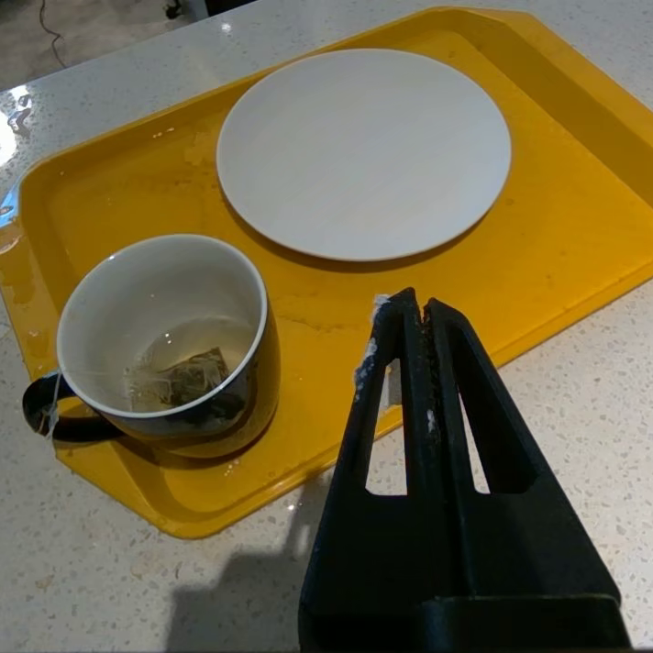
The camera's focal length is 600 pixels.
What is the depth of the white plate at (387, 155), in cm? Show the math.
Actual span: about 20.1 cm
Opposite edges: (216, 155), (510, 155)
Apparent span = 510 - 216 = 294 px
Distance from the camera = focal length * actual span / apparent span = 600 * 20.1 / 294 = 41.0 cm
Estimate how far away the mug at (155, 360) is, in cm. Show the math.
Actual span: about 9.4 cm
Opposite edges: (145, 440), (172, 234)
Apparent span = sqrt((172 - 145)^2 + (440 - 234)^2) = 208 px
Distance from the camera = focal length * actual span / apparent span = 600 * 9.4 / 208 = 27.1 cm
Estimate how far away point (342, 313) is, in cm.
36.8
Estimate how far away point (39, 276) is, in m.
0.354
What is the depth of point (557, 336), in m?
0.362
